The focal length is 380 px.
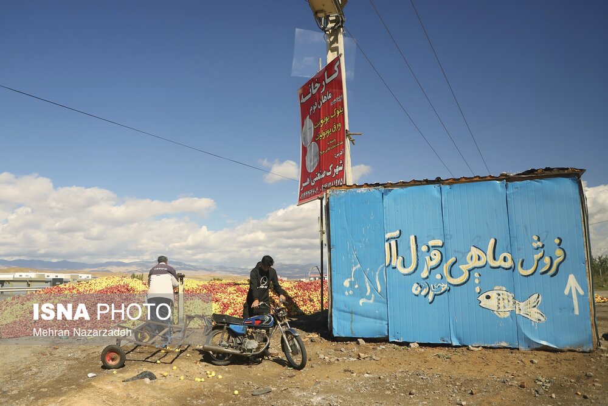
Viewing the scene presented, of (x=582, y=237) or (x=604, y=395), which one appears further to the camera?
(x=582, y=237)

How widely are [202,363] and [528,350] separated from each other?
719 centimetres

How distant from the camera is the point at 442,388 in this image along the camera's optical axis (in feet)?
21.7

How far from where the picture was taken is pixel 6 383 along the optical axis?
6.91 metres

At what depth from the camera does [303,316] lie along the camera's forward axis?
1358cm

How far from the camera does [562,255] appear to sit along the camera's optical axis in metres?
8.72

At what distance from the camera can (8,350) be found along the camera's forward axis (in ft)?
31.1

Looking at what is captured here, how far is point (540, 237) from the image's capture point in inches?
349

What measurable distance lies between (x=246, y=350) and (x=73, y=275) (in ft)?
53.1

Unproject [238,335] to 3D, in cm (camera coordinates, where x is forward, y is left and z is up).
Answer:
(792, 136, -271)

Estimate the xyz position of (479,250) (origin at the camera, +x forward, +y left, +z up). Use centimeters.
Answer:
(919, -419, -113)

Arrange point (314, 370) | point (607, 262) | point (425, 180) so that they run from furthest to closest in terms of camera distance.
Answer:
point (607, 262), point (425, 180), point (314, 370)

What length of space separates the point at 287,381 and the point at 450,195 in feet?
19.0

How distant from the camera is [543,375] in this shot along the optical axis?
23.6 feet

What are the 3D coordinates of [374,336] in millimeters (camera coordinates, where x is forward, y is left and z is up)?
(9602, -1752, -3337)

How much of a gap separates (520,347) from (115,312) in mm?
12223

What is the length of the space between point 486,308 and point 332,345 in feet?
12.3

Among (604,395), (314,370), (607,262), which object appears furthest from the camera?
(607,262)

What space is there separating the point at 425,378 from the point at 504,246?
3823 mm

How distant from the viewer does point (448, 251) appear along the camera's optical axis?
9391mm

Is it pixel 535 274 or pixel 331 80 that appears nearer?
pixel 535 274

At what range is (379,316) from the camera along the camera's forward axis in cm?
960

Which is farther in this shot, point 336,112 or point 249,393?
point 336,112
